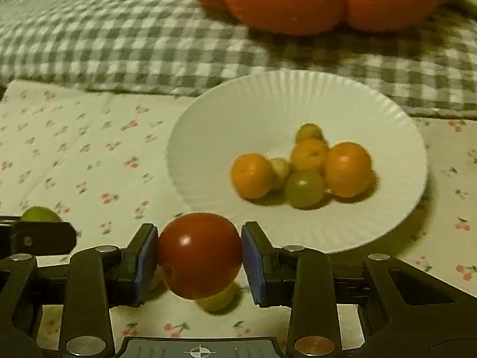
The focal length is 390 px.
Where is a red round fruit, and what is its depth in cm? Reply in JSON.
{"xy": [199, 255], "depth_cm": 12.5}
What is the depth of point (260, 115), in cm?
37.0
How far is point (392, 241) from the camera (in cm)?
26.4
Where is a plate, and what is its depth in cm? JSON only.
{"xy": [226, 112], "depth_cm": 36.7}
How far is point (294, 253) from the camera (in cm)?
9.9
